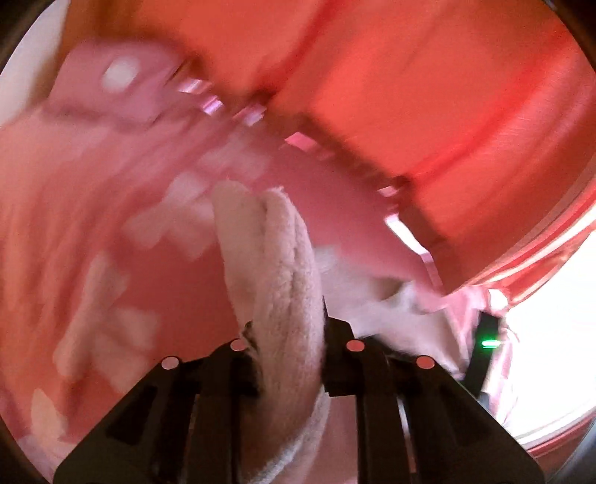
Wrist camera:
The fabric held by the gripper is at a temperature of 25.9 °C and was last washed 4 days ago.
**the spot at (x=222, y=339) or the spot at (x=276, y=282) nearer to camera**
Looks like the spot at (x=276, y=282).

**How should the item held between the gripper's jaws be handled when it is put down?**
Lower it gently, then release

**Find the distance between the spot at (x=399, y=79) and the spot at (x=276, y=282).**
Around 38.4 cm.

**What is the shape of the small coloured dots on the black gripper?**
Round

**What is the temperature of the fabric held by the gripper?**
25.9 °C

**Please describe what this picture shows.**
A black gripper holds a bunched piece of soft, pale pinkish fabric above a pink surface with a pale floral pattern, with orange-red drapery behind it and a bright area at the right.

